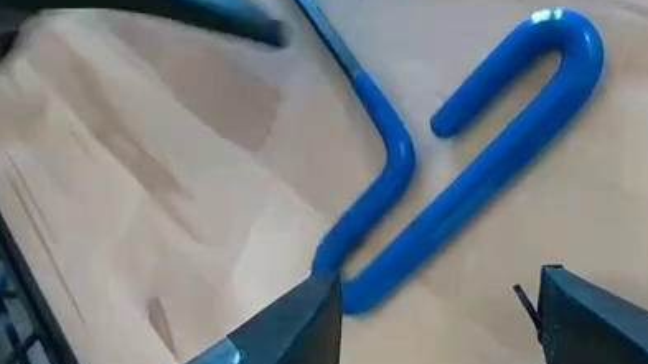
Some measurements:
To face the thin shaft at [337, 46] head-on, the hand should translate 2.9 cm to the left and 4.1 cm up.
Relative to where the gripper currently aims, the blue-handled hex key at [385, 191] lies 1.3 cm to the left and 0.3 cm up.
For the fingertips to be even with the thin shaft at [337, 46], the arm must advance 8.8 cm.
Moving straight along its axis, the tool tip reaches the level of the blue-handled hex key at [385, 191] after 4.9 cm.
